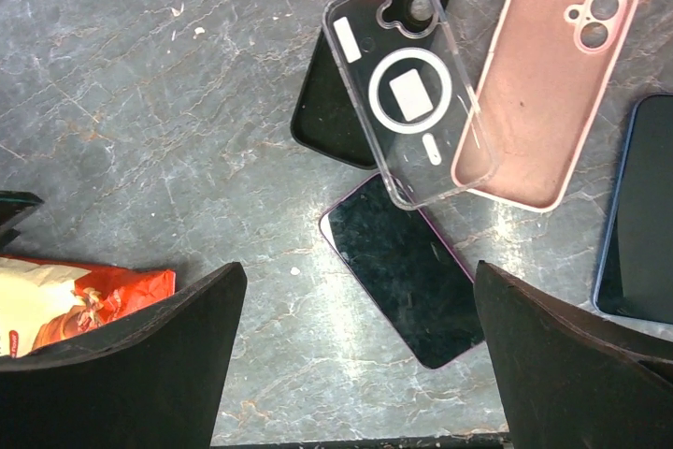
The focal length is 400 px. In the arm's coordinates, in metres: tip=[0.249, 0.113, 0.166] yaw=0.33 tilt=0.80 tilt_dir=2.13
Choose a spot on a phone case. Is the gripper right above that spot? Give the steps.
Phone case: at (548, 67)
Where the gripper would land: (407, 226)
Error right in the image ≈ 0.092 m
Error up in the image ≈ 0.106 m
Image right, in the arm's axes = (cos(yaw), sin(yaw)) = (cos(0.33), sin(0.33)) = (0.946, 0.324)
Image up, in the arm's axes = (-sin(yaw), cos(yaw)) = (-0.324, 0.946)
Move = error right × image right + error up × image up = 0.092 × (0.946, 0.324) + 0.106 × (-0.324, 0.946) = (0.053, 0.130) m
New position = tip + move = (0.249, 0.113) + (0.053, 0.130) = (0.302, 0.243) m
Length of the move = √(0.053² + 0.130²) = 0.140 m
Lined up (within 0.02 m)? 0.140 ≥ 0.02, so no
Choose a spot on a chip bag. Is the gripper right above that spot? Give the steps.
Chip bag: at (42, 301)
Where the gripper would land: (407, 226)
Error right in the image ≈ -0.323 m
Error up in the image ≈ -0.071 m
Image right, in the arm's axes = (cos(yaw), sin(yaw)) = (cos(0.33), sin(0.33)) = (0.946, 0.324)
Image up, in the arm's axes = (-sin(yaw), cos(yaw)) = (-0.324, 0.946)
Move = error right × image right + error up × image up = -0.323 × (0.946, 0.324) + (-0.071) × (-0.324, 0.946) = (-0.283, -0.172) m
New position = tip + move = (0.249, 0.113) + (-0.283, -0.172) = (-0.034, -0.059) m
Length of the move = √((-0.283)² + (-0.172)²) = 0.331 m
Lined up (within 0.02 m)? 0.331 ≥ 0.02, so no
